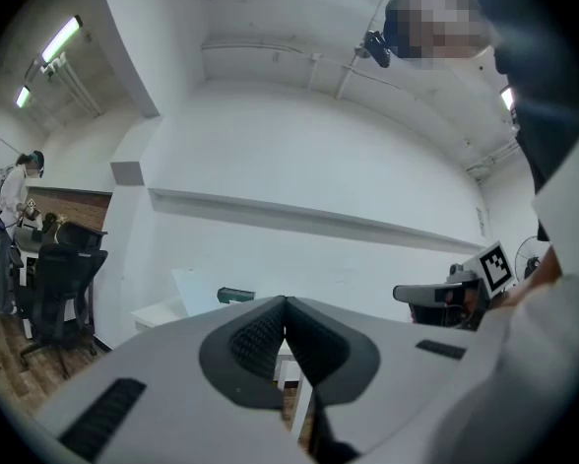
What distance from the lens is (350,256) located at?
1.207m

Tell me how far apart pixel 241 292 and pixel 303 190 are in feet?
2.814

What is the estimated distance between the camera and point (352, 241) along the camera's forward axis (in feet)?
4.051

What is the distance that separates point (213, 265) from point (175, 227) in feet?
1.483

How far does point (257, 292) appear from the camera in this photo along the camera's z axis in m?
1.036

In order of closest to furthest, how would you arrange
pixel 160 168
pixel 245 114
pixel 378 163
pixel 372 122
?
pixel 160 168 < pixel 245 114 < pixel 378 163 < pixel 372 122

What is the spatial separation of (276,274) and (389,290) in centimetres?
106.5

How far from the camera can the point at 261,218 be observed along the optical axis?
1.143 metres

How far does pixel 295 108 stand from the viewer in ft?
4.133

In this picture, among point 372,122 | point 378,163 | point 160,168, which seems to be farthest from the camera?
point 372,122

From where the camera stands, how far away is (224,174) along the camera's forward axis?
99.7 cm

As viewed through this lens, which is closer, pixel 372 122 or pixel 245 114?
pixel 245 114

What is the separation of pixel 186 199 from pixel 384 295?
1930 mm

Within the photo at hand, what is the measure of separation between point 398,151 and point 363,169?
0.732 meters

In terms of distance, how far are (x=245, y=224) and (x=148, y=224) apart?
2.768 feet

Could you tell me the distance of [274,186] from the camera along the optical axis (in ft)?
3.422

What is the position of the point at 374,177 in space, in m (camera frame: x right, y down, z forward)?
(0.791, -0.494, 1.231)

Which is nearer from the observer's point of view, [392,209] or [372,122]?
[392,209]

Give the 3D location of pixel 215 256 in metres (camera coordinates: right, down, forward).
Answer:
(-0.553, 0.188, 1.030)

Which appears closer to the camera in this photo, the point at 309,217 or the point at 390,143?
the point at 309,217

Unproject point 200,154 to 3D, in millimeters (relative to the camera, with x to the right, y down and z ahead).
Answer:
(-718, -630, 999)

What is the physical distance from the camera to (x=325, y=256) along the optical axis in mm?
1170

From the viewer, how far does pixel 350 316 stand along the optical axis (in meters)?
0.076
